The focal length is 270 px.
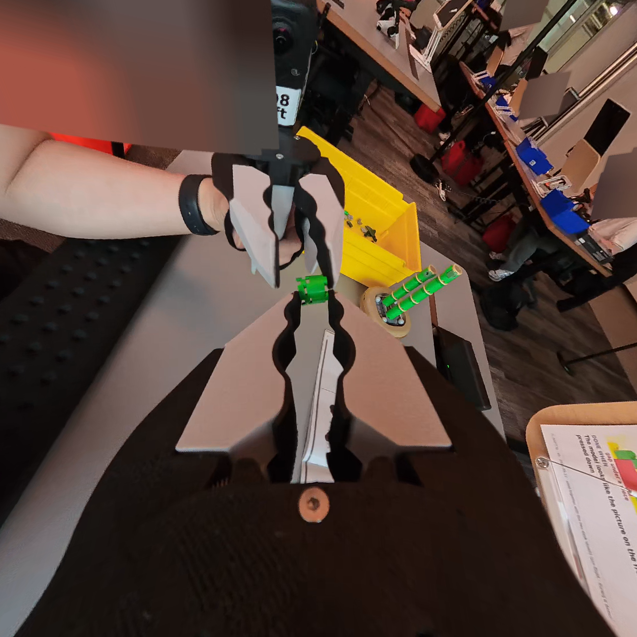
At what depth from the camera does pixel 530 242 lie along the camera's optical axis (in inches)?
90.48

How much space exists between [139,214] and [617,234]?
9.749 ft

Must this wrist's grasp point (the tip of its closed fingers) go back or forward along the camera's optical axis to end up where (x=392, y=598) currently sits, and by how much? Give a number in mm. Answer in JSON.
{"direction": "back", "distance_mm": 113}

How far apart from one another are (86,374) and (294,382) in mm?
224

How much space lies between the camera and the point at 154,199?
0.28m

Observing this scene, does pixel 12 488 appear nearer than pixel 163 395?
Yes

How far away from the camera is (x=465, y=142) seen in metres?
3.29

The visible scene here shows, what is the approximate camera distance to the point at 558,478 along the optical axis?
0.32 meters

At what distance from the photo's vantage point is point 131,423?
267 millimetres

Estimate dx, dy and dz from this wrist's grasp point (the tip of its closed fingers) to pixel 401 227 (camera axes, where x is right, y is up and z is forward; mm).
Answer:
(183, 187, 432)

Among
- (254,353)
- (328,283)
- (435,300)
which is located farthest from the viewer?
(435,300)

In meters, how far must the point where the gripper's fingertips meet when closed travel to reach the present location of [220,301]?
0.26

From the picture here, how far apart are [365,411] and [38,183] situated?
373 millimetres

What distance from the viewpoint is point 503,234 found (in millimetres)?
2828

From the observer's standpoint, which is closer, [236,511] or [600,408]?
[236,511]

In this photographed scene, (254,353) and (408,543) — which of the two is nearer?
(408,543)

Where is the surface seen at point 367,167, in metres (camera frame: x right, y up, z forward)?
(0.444, 1.361, 2.408)

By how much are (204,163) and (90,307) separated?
33.5 centimetres

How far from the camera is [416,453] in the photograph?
6.3 cm

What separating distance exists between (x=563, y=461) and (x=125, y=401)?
1.657 feet

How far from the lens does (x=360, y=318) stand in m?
0.11

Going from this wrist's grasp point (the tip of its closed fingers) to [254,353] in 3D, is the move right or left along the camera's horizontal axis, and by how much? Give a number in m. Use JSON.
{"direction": "left", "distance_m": 0.020}

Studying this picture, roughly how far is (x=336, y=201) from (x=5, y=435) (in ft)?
1.02

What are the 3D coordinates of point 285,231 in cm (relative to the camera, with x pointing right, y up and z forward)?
(-3.0, 7.8, 24.1)

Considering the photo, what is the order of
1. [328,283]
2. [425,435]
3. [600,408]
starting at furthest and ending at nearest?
1. [600,408]
2. [328,283]
3. [425,435]

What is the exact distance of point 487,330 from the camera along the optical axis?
2151 millimetres

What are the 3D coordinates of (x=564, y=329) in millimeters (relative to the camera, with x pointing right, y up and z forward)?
(2780, -129, 3016)
